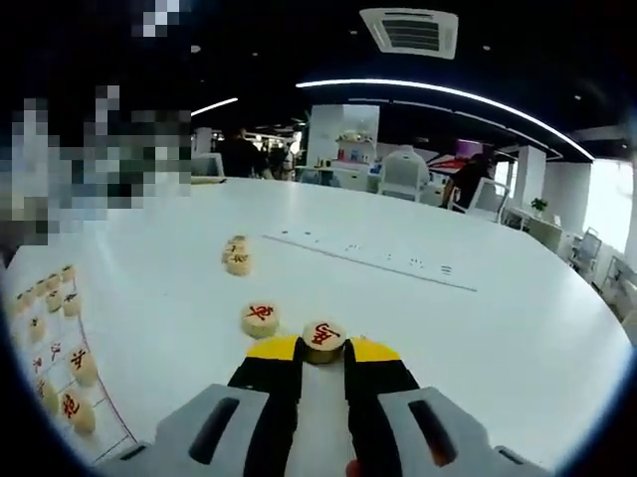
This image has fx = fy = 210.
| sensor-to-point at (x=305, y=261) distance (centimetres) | 23.3 |
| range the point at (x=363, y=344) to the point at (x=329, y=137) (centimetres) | 502.3 |
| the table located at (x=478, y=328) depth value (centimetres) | 13.5 |
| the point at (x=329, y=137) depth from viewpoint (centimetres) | 448.2 |
